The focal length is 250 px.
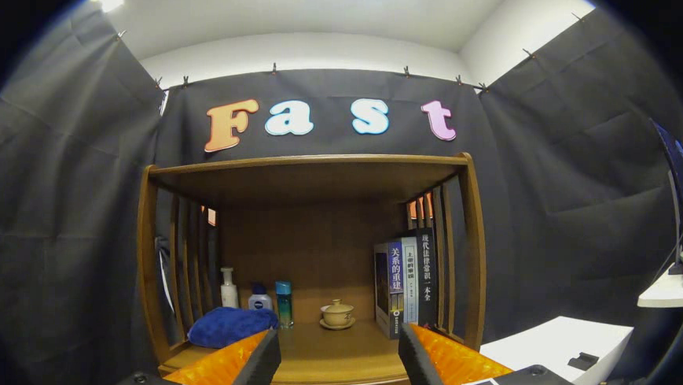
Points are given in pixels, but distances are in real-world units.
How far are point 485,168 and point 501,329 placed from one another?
1.076 metres

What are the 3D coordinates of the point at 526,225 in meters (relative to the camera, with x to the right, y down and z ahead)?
(1.062, 0.179, 1.155)

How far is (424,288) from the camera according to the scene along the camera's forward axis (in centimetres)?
50.1

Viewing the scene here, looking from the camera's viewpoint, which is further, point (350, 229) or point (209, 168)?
point (350, 229)

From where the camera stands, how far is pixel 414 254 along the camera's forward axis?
1.708 feet

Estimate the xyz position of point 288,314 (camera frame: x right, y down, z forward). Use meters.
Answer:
(-0.156, 0.401, 0.642)

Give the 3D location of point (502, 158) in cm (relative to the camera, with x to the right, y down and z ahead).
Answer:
(101.9, -27.9, 136.3)

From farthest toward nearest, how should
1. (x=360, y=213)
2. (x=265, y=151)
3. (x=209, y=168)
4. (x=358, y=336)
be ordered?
(x=265, y=151) > (x=360, y=213) > (x=358, y=336) > (x=209, y=168)

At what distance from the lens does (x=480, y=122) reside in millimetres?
1424

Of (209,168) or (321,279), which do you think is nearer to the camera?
(209,168)

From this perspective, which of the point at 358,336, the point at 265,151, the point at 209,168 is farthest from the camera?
the point at 265,151

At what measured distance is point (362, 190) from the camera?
0.603 metres

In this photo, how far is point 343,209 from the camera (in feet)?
2.517

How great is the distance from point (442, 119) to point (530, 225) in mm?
883

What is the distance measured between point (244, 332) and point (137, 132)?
1.373 meters

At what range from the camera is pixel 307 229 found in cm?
74.4

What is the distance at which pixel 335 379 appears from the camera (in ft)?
1.115

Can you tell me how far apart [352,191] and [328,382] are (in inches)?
19.16

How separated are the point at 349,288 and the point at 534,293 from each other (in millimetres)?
1145

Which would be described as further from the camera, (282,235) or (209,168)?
(282,235)

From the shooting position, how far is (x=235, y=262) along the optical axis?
2.284ft

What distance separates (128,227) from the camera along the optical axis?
3.137 feet

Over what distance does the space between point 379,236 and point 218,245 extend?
49.3 cm
